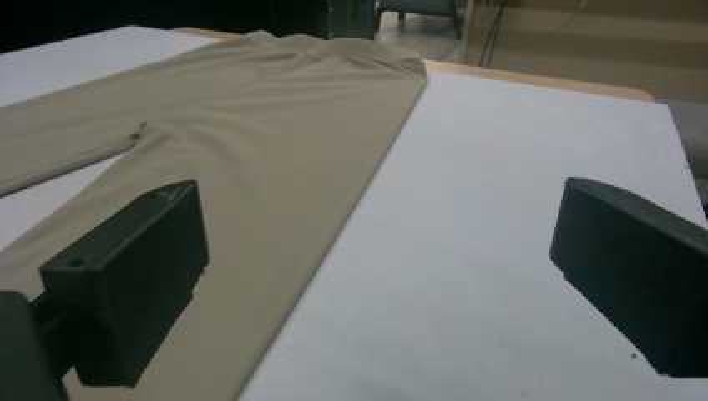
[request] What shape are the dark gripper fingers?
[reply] Blocky, with flat sides
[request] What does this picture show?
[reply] A pair of khaki trousers lies spread out on a white tabletop, with two dark gripper fingers in the foreground.
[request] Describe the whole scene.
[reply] Two dark gripper fingers reach in from the left and right over a white surface with a wood-coloured edge. A plain khaki pair of trousers is laid out on the left side, with its waistband toward the far edge. Behind the table, part of a chair and some hanging cables can be seen.
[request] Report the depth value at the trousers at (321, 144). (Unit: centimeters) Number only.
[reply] 28.8
